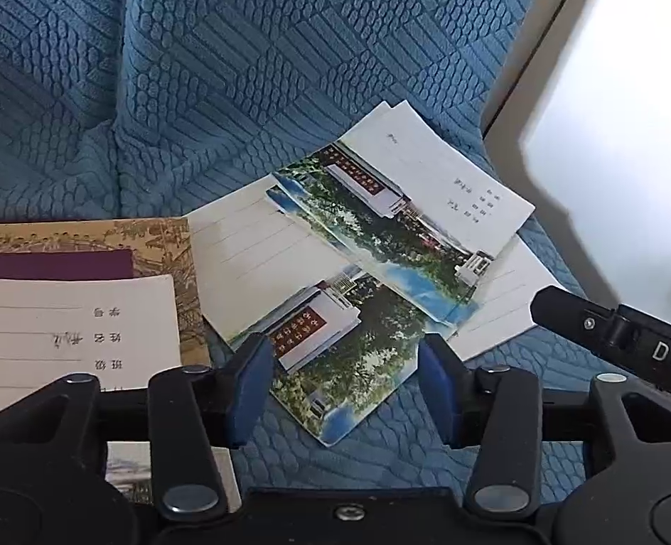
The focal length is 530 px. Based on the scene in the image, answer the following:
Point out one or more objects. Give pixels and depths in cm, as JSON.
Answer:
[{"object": "maroon cover", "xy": [18, 264], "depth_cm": 27.5}, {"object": "blue quilted sofa cover", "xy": [138, 18], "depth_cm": 33.1}, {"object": "ochre patterned book", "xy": [67, 234], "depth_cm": 33.1}, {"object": "cream lined exercise book", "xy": [25, 337], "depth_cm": 24.7}, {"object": "photo-covered notebook", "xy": [345, 359], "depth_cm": 34.7}]

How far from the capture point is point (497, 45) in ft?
1.524

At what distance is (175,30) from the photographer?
1.154 ft

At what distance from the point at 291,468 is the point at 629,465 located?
0.833 feet

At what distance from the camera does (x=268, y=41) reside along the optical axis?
1.315 ft

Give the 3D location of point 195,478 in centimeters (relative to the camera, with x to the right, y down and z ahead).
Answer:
(-1.9, 2.8, 6.6)

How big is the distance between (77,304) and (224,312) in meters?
0.103

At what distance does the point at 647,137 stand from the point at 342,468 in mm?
430

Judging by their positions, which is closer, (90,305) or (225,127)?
(90,305)

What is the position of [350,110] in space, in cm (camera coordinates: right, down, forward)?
(1.4, -15.5, 49.1)

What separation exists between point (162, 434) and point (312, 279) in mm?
304

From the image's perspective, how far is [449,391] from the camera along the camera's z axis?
0.338ft

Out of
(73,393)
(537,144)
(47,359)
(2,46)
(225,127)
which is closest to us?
(73,393)

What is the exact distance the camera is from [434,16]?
433 mm

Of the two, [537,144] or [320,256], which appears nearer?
[320,256]

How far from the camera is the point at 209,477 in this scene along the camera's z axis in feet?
0.220

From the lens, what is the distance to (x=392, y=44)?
0.447m

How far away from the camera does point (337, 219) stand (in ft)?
1.363
